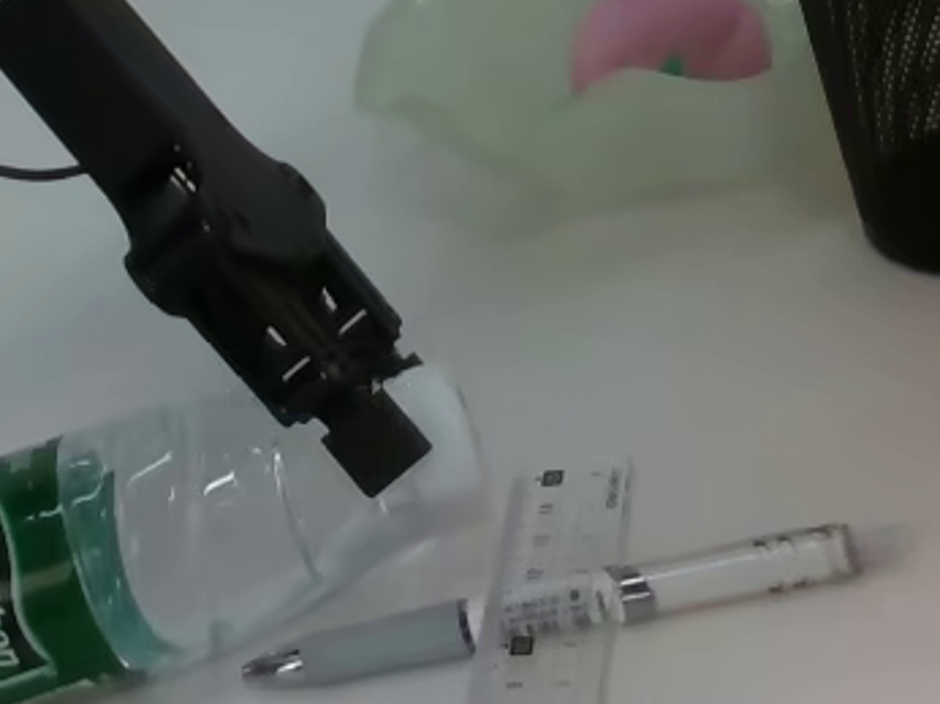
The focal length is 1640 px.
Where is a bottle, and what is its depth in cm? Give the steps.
Location: (80, 566)
Endpoints: (75, 432), (160, 676)
Size in the image = √((160 - 75)² + (676 - 432)²) = 258 px
Actual size ≈ 6.2 cm
Depth = focal length × actual size / size in the image = 1640 × 6.2 / 258 = 39.4 cm
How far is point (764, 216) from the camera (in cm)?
49.9
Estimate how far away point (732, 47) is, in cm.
55.2
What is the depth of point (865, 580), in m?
0.349
